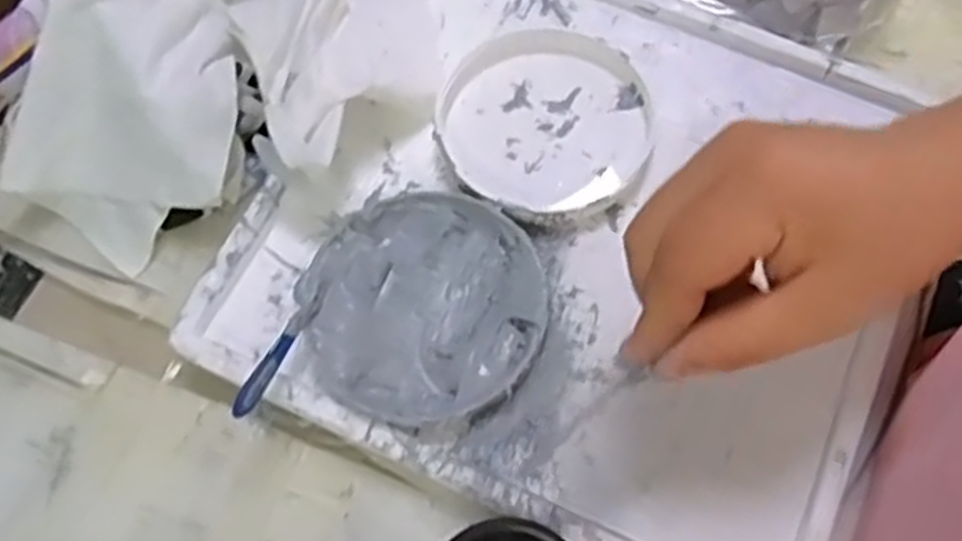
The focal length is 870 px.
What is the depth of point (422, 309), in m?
0.361
